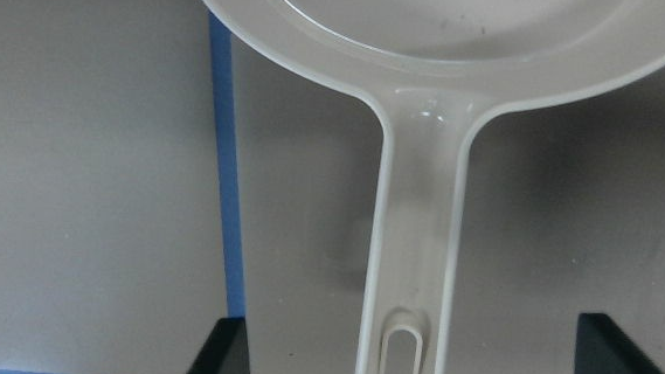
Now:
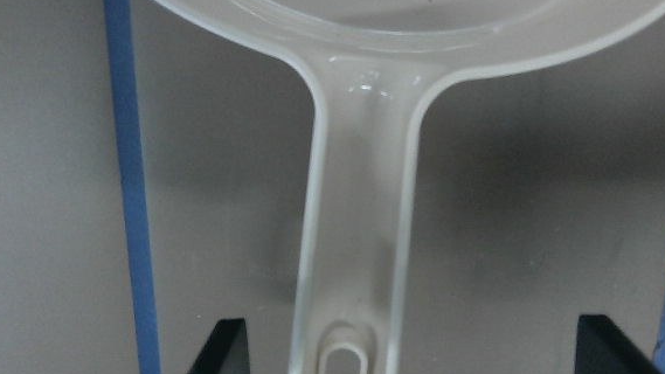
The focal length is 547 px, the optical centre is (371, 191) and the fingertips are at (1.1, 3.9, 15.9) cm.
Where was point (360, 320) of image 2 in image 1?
[417, 306]
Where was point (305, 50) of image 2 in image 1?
[374, 84]
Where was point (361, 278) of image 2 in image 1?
[418, 272]
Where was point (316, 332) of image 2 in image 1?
[380, 316]
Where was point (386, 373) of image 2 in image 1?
[437, 351]
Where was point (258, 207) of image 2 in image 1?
[332, 209]
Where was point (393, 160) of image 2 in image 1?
[447, 175]
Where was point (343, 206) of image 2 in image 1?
[403, 212]
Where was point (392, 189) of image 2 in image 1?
[445, 199]
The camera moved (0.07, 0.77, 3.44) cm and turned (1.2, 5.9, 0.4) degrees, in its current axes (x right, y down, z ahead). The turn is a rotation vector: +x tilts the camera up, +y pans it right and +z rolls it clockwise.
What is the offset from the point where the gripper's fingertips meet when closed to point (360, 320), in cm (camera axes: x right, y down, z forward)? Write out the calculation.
Same point in image 1: (417, 306)
Lens distortion: small
Without the rotation = (417, 306) rotated by (-1.2, -5.9, -0.4) degrees = (361, 317)
Parallax in y = 317 - 320 = -3 px, too small to triangulate
Depth by eye ≈ 16.6 cm
Right of the camera = (x - centre x) × depth / focal length = (360 - 371) × 16.6 / 547 = -0.3 cm
Down from the camera = (y - centre y) × depth / focal length = (320 - 191) × 16.6 / 547 = 3.9 cm
From the fingertips = (right, down, depth) - fingertips = (-0.3, 3.9, 16.6) - (1.1, 3.9, 15.9) = (-1.4, 0.0, 0.7) cm
Between the fingers? maybe
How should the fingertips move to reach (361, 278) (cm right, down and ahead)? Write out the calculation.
Same point in image 1: (418, 272)
Lens distortion: small
Without the rotation = (418, 272) rotated by (-1.2, -5.9, -0.4) degrees = (362, 283)
Parallax in y = 283 - 278 = 5 px, too small to triangulate
Depth by eye ≈ 16.7 cm
Right of the camera = (x - centre x) × depth / focal length = (361 - 371) × 16.7 / 547 = -0.3 cm
Down from the camera = (y - centre y) × depth / focal length = (278 - 191) × 16.7 / 547 = 2.7 cm
From the fingertips = (right, down, depth) - fingertips = (-0.3, 2.7, 16.7) - (1.1, 3.9, 15.9) = (-1.4, -1.2, 0.8) cm
Between the fingers? maybe
